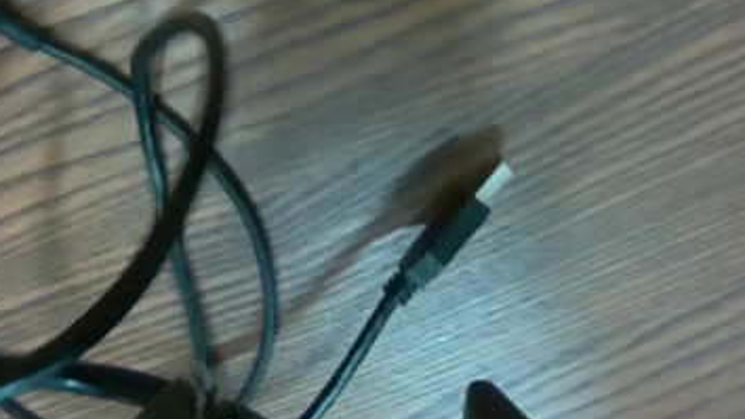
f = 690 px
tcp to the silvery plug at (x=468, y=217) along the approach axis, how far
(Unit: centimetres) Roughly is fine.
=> 10 cm
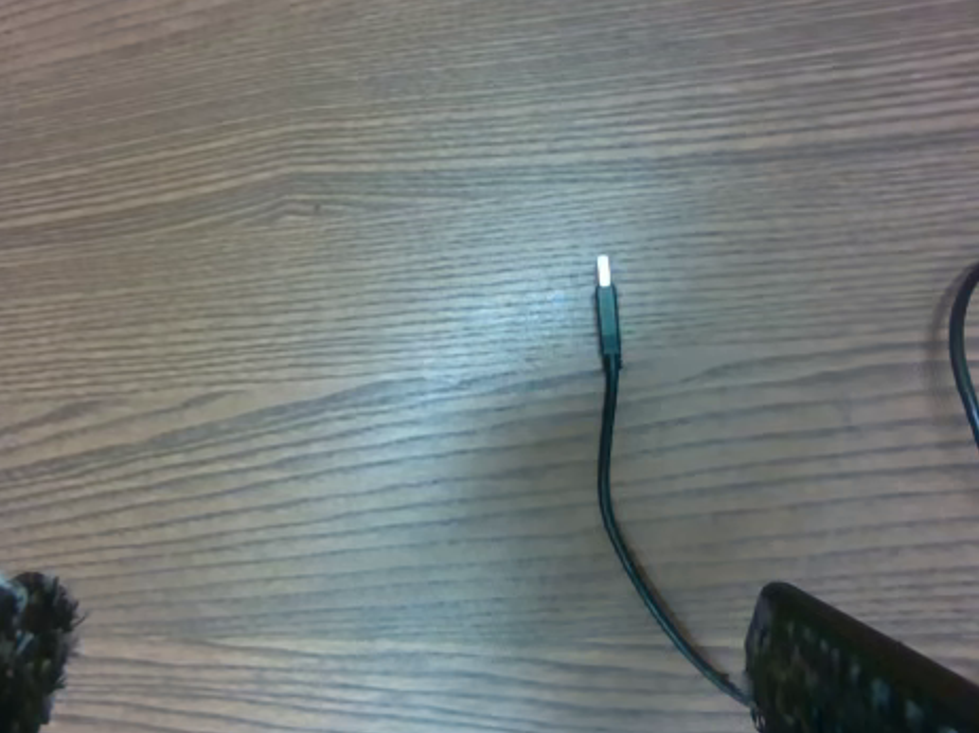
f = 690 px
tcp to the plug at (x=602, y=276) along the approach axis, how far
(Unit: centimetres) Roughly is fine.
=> 21 cm
